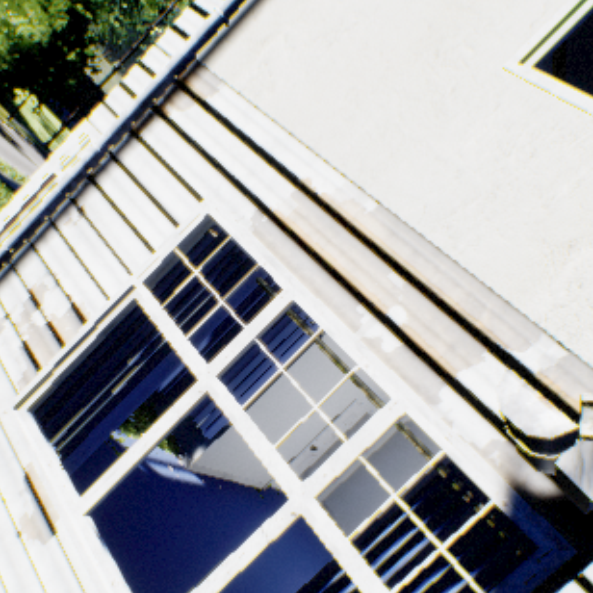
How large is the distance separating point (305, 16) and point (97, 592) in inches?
155

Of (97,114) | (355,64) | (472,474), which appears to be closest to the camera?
(472,474)

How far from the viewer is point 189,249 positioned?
428 cm

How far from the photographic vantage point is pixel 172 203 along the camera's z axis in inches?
167

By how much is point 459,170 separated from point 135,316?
7.68 feet

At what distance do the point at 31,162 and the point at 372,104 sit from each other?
28090mm

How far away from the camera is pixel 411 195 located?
3560mm

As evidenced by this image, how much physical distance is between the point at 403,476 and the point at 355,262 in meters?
10.2

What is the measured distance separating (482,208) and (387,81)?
109 cm

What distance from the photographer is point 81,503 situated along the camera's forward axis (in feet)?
12.0

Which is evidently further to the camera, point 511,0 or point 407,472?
point 407,472

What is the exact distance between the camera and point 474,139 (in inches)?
140

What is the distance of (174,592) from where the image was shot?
5.56m

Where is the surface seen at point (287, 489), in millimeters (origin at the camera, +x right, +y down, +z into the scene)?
(-55, 1034, 3207)

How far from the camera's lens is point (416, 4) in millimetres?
4058

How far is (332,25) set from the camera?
4268 mm

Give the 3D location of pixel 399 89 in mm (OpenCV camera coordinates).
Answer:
(595, -1220, 3864)

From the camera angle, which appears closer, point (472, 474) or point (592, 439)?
point (592, 439)

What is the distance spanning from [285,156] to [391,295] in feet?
4.03

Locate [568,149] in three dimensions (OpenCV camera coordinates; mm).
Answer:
(1359, -729, 3326)

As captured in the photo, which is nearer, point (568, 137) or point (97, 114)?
point (568, 137)

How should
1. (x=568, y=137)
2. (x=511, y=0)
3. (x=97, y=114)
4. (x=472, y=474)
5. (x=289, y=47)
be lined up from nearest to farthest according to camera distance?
1. (x=472, y=474)
2. (x=568, y=137)
3. (x=511, y=0)
4. (x=289, y=47)
5. (x=97, y=114)

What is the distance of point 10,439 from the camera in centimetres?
399
